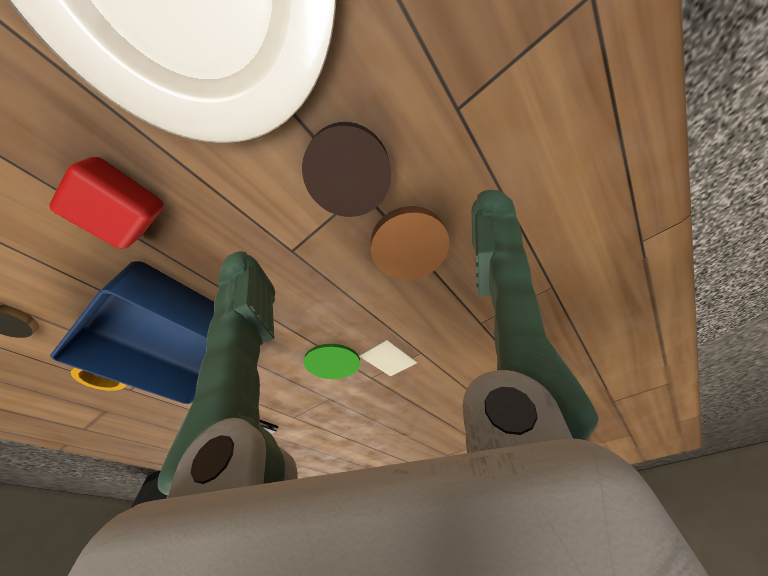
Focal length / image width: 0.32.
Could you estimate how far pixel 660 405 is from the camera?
21.21 inches

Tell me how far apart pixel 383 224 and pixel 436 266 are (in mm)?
69

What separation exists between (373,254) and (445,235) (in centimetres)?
6.7

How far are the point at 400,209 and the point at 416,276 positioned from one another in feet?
0.229

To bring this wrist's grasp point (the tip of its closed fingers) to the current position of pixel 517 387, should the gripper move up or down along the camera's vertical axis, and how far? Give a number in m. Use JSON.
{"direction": "down", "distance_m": 0.040}

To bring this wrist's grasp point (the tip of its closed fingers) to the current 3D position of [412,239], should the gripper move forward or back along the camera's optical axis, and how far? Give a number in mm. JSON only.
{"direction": "forward", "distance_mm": 113}

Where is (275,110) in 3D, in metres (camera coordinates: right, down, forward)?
(-0.070, -0.115, 0.178)

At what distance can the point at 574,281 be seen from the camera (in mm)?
310

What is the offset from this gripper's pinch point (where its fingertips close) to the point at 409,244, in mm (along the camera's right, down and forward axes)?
(32, -20, 116)

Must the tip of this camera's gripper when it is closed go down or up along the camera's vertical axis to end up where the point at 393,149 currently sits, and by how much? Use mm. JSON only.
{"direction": "up", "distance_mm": 85}

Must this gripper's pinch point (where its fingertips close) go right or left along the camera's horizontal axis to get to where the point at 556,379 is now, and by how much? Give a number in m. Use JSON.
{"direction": "right", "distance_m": 0.046}

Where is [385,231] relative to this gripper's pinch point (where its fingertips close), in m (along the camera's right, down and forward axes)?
(0.011, -0.029, 0.106)

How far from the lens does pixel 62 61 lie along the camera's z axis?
0.512 ft

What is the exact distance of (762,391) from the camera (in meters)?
2.492

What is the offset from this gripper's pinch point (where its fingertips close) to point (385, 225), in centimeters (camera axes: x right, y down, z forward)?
(1.1, -3.4, 10.2)

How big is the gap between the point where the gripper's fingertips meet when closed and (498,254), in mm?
64

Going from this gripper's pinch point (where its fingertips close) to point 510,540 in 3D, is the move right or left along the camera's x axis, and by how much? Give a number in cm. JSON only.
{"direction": "right", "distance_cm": 2.4}

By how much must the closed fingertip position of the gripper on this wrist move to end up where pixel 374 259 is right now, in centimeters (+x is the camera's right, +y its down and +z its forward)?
(0.0, -0.7, 12.5)

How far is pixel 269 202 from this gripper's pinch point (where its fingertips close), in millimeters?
139

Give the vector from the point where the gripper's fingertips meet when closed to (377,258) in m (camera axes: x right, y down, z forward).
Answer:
(0.003, -0.008, 0.124)
